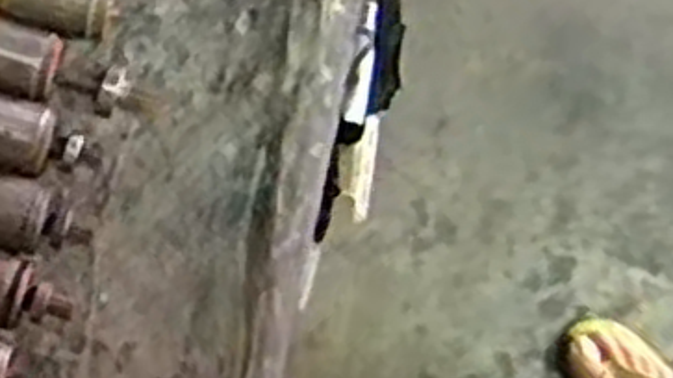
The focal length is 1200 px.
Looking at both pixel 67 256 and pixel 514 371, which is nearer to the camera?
pixel 67 256

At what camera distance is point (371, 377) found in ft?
4.754

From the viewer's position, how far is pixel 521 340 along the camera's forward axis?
148.1cm

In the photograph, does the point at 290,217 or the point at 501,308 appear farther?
the point at 501,308

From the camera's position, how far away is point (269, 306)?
0.859 m

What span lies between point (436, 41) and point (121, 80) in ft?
2.355

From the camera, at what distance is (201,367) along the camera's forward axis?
33.51 inches

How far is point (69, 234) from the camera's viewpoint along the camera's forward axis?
83.6 cm

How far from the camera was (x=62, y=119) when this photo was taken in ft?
2.825

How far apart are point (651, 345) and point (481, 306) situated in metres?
0.194

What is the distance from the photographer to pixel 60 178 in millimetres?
861

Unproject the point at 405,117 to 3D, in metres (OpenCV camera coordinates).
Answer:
(0.081, -0.087, 1.481)

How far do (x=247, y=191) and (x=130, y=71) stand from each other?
123 millimetres

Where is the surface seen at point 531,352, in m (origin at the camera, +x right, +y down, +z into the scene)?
(0.223, 0.190, 1.479)

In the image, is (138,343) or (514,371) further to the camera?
(514,371)

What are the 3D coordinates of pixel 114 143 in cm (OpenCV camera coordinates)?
(-16.4, -3.3, 87.5)

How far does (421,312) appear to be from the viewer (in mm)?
1476

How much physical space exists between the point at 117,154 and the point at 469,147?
2.299 feet

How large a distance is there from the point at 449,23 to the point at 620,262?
0.348 metres

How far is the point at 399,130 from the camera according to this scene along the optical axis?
1.477 m

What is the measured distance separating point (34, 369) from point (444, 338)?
28.52 inches
